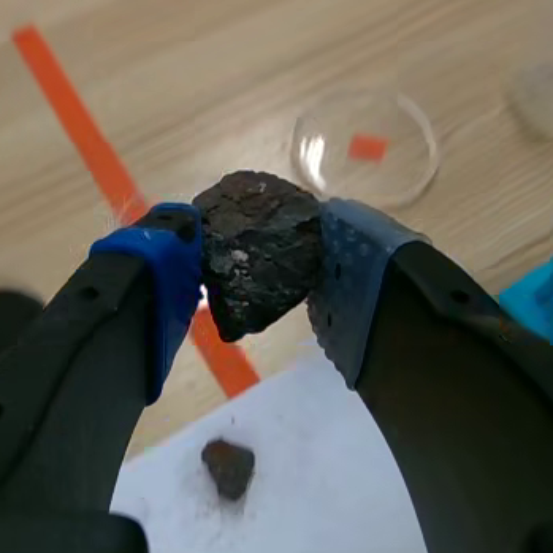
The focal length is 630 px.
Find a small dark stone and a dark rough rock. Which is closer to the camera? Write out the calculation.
Small dark stone: pixel (228, 463), depth ≈ 28.8 cm
Dark rough rock: pixel (260, 219), depth ≈ 14.6 cm
Comparison: 14.6 < 28.8
Closer: dark rough rock
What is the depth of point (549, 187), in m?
0.37
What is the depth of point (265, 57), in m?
0.44
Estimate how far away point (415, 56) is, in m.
0.43
